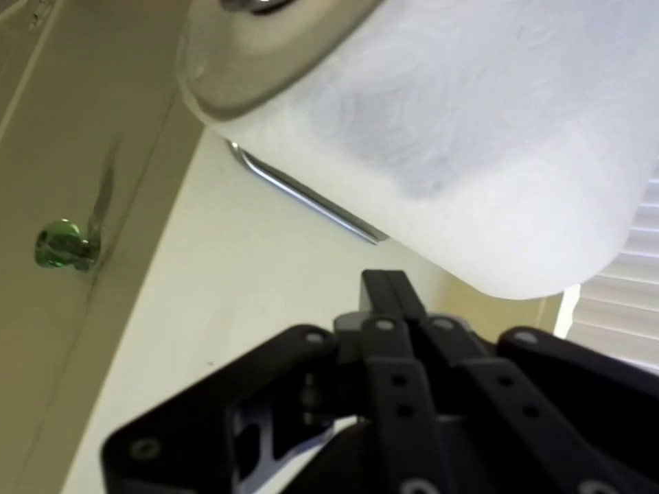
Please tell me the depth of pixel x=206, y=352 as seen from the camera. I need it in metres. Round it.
0.28 m

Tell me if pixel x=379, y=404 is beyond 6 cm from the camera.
Yes

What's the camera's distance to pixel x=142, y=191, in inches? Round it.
11 in

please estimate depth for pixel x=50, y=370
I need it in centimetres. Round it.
28 cm

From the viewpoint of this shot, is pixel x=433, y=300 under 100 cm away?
Yes

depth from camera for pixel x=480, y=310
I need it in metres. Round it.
0.47 m

